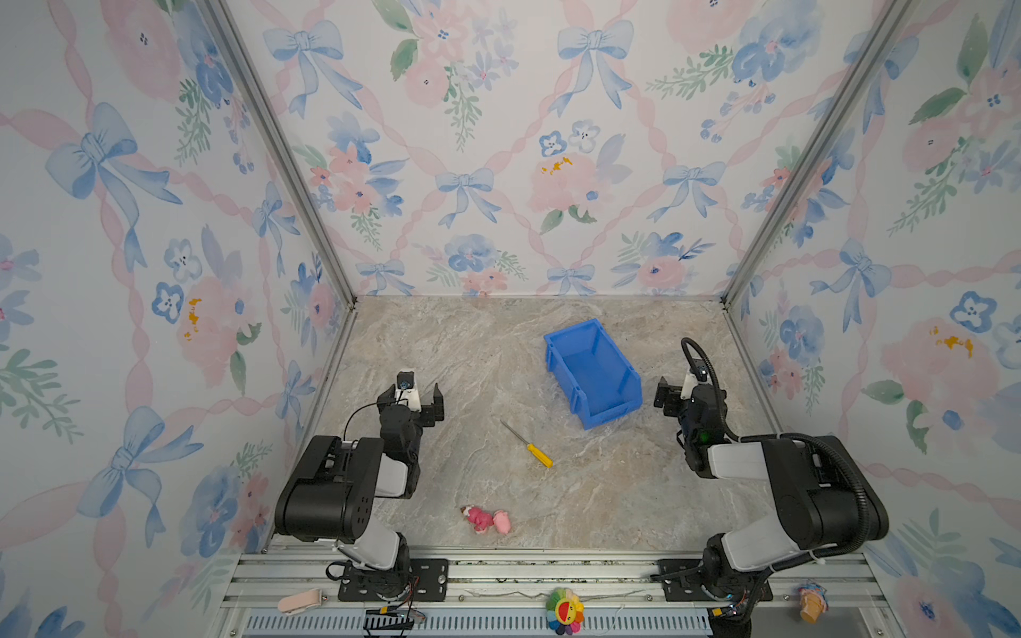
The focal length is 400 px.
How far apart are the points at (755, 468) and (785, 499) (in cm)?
9.5
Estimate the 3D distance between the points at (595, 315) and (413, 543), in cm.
76.4
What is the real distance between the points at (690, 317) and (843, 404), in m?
0.437
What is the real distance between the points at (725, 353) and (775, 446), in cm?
64.7
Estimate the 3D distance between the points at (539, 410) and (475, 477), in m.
0.225
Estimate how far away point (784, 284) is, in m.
1.021
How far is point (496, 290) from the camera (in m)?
1.238
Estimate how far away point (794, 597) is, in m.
0.741
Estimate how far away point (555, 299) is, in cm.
122.9
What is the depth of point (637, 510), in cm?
83.8
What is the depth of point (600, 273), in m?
1.194
